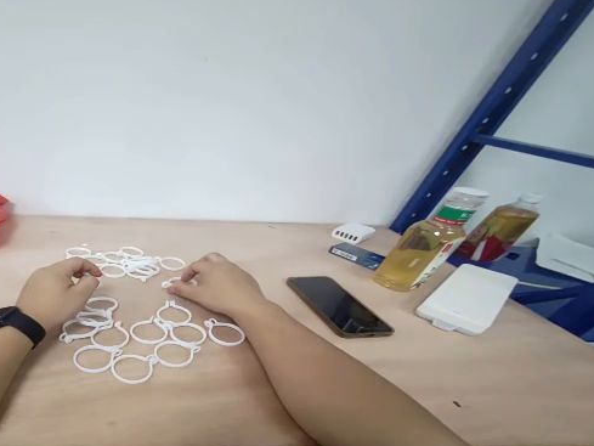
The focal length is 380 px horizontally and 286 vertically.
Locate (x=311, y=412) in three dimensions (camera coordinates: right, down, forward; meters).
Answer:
(0.018, 0.211, 0.328)

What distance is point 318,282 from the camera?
25.80 inches

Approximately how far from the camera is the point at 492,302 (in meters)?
0.684

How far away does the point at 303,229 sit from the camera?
888mm

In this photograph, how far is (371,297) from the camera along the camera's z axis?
644 mm

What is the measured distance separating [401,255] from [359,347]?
0.264m

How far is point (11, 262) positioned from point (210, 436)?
430 mm

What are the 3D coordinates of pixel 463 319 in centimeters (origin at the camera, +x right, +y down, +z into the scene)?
(20.5, 17.5, 62.5)

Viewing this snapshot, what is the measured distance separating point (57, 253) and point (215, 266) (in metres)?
0.277

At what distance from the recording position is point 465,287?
0.697 m

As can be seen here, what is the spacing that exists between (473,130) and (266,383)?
2.427 ft

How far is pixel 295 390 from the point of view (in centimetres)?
34.7

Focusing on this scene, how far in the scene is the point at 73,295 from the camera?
345 mm

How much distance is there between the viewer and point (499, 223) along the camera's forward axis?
0.993 meters

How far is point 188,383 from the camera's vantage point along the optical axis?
357 mm

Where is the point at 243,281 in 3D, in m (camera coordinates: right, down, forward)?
(-0.058, 0.095, 0.489)
